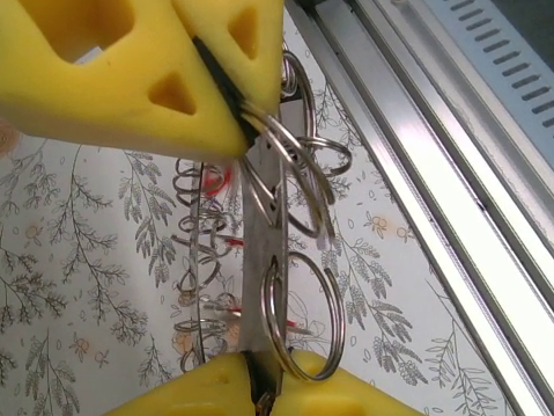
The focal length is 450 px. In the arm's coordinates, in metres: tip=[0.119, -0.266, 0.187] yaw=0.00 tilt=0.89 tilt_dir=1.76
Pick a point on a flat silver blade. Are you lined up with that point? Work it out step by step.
Flat silver blade: pixel (264, 247)
Where the gripper would land if it went straight down: (329, 398)
Offset right in the picture ~ 0.006 m (as if seen from straight overhead; perspective puts the point's pixel left of the landing spot)
Offset up in the picture ~ 0.021 m
Picture right, in the arm's axes = (cos(yaw), sin(yaw)) = (cos(0.00), sin(0.00)) = (1.000, 0.000)
Picture up, in the arm's axes = (-sin(yaw), cos(yaw)) = (0.000, 1.000)
Move = offset right * picture right + offset up * picture up = 0.006 * (1.000, 0.000) + 0.021 * (0.000, 1.000) = (0.006, 0.021) m
Target = tip + move = (0.119, -0.266) + (0.006, 0.021) = (0.125, -0.245) m
Distance to move = sqrt(0.006**2 + 0.021**2) = 0.022 m
Lined up (within 0.02 m)? 0.022 >= 0.02, so no
